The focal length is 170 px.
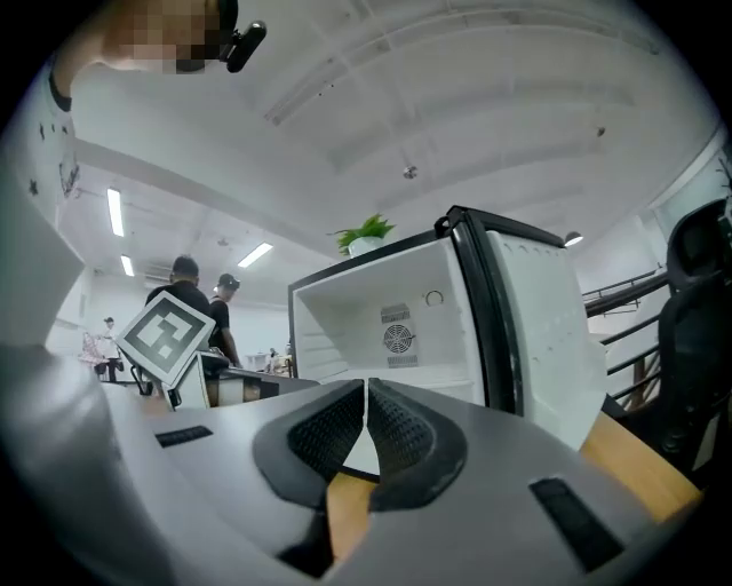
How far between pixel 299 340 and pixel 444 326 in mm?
367

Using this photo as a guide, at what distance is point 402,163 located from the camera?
7.309 feet

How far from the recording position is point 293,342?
0.391 m

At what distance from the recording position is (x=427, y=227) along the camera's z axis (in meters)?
3.660

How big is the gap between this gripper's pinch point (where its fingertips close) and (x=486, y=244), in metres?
0.219

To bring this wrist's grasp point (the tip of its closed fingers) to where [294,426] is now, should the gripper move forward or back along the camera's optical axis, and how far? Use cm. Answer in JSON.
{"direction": "back", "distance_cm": 5.4}

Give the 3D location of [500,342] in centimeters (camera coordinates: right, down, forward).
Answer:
(15.9, 6.1, 17.1)

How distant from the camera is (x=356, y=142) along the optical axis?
188.6 cm

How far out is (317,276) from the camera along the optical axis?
387mm

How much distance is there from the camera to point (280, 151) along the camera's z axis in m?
1.478

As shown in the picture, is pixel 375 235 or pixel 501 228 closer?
pixel 501 228

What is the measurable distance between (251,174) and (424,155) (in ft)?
7.590

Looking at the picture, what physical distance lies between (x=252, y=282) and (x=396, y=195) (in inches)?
159.37

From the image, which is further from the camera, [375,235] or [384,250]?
[375,235]

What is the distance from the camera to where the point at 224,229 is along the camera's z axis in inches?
95.80

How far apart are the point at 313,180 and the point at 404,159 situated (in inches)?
53.92

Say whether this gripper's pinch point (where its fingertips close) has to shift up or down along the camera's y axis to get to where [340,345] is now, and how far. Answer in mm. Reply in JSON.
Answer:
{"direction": "down", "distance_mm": 113}

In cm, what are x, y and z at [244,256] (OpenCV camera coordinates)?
(-254.4, -71.3, 313.8)

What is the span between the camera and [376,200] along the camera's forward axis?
2.930m

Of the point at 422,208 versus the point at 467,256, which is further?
the point at 422,208

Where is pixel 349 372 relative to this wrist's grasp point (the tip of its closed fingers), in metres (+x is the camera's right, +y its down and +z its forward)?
(-0.046, 0.206, 0.412)

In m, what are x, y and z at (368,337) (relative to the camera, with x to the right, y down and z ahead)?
(0.008, 0.142, 0.524)

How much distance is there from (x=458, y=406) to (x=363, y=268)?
11.26 inches

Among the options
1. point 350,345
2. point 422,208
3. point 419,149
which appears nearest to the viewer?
point 350,345

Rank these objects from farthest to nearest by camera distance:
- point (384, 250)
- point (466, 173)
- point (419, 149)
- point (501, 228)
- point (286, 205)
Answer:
point (466, 173)
point (419, 149)
point (286, 205)
point (384, 250)
point (501, 228)

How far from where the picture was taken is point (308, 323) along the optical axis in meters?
0.430

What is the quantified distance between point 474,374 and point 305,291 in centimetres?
38.2
